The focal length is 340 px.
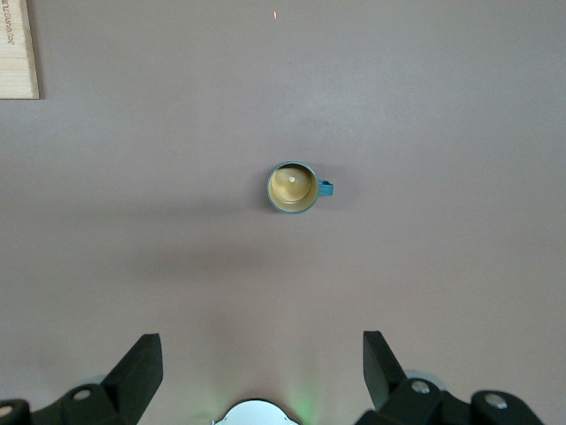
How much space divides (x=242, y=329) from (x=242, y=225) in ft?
0.707

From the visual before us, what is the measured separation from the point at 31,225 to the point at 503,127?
2.934 ft

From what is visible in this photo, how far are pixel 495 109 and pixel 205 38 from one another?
20.46 inches

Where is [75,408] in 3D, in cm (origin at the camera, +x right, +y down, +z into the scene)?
(-6.1, 5.6, 9.8)

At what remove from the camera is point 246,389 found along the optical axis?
0.714 m

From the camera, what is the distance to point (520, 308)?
0.667 metres

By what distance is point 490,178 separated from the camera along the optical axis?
61.9cm

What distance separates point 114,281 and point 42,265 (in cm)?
14.4

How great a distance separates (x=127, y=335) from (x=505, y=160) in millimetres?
801

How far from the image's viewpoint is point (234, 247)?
0.654 metres

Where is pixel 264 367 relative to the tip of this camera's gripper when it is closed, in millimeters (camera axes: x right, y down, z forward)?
(-31, 258, 539)

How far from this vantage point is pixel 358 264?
65.6 cm

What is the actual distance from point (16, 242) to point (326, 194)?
23.80 inches

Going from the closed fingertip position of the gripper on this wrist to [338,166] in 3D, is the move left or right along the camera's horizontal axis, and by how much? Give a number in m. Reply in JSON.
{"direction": "right", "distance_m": 0.107}

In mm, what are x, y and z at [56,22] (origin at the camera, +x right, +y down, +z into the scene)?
(-393, -328, 581)

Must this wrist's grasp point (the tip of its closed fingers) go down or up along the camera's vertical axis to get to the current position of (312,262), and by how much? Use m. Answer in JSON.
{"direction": "down", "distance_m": 0.033}

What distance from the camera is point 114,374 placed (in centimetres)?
11.7

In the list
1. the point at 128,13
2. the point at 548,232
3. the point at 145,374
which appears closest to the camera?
the point at 145,374

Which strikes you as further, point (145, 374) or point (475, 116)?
point (475, 116)

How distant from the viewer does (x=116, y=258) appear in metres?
0.663

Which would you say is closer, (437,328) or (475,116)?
(475,116)

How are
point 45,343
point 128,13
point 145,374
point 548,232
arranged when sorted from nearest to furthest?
1. point 145,374
2. point 128,13
3. point 548,232
4. point 45,343

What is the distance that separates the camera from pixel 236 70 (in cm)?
59.1

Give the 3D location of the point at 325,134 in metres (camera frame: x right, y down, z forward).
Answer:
(0.071, -0.142, 0.610)

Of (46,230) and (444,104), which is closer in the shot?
(444,104)

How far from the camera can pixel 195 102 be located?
1.980ft

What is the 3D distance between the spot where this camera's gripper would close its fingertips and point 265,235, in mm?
486
